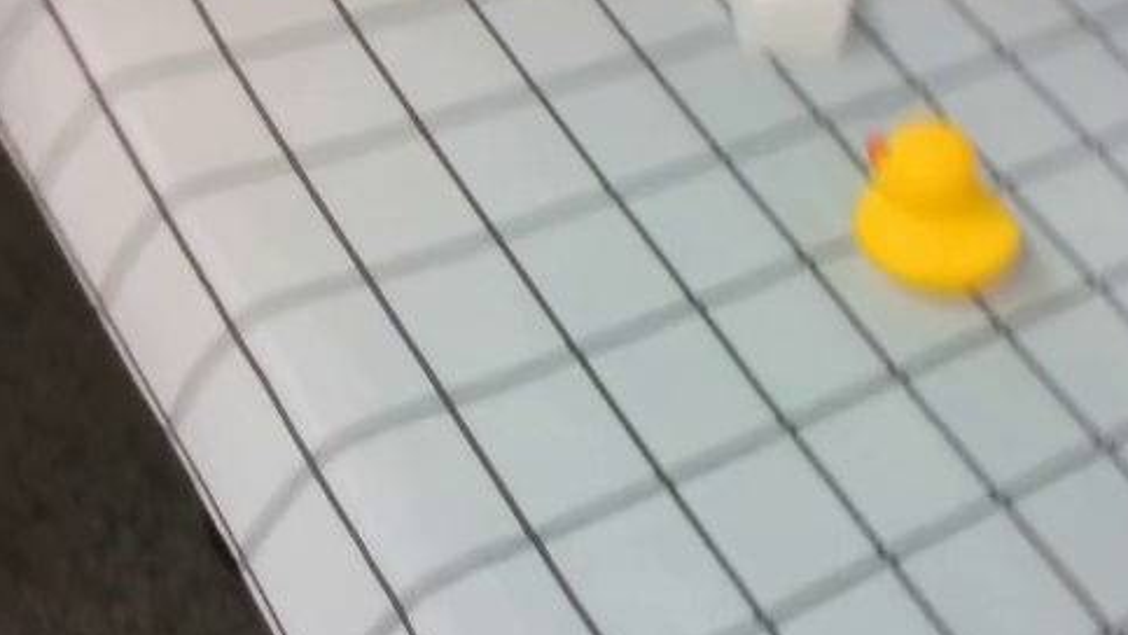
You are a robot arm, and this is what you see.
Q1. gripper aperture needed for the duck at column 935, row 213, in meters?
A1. 0.041 m

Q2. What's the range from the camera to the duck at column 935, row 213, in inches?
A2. 16.1 in

